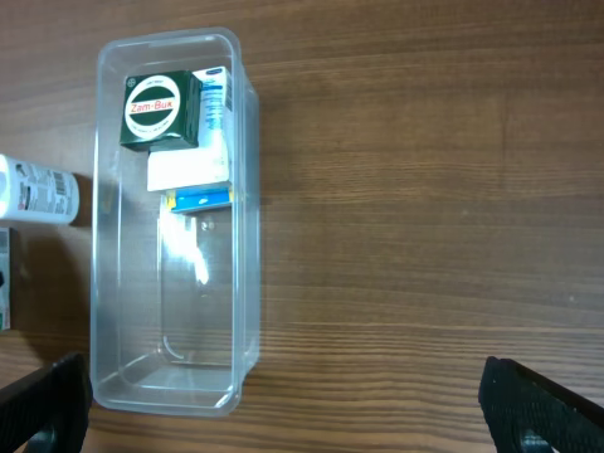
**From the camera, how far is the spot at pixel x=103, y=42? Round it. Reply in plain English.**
The spot at pixel x=103, y=42 is at a depth of 47 cm.

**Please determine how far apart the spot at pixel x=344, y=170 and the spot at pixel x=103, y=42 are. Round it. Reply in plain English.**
The 3D distance between the spot at pixel x=344, y=170 and the spot at pixel x=103, y=42 comes to 32 cm.

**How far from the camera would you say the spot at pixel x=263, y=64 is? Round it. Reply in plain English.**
Relative to the camera, the spot at pixel x=263, y=64 sits at a depth of 44 cm.

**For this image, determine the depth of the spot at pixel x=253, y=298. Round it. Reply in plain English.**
The camera is separated from the spot at pixel x=253, y=298 by 40 cm.

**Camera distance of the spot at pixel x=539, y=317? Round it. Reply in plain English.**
Relative to the camera, the spot at pixel x=539, y=317 sits at a depth of 37 cm.

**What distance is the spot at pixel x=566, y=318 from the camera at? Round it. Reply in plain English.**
In this image, the depth of the spot at pixel x=566, y=318 is roughly 37 cm.

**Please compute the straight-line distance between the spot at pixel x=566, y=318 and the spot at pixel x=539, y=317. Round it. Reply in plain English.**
The distance separating the spot at pixel x=566, y=318 and the spot at pixel x=539, y=317 is roughly 2 cm.

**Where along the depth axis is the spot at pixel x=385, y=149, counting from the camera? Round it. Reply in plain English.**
The distance between the lens and the spot at pixel x=385, y=149 is 41 cm.

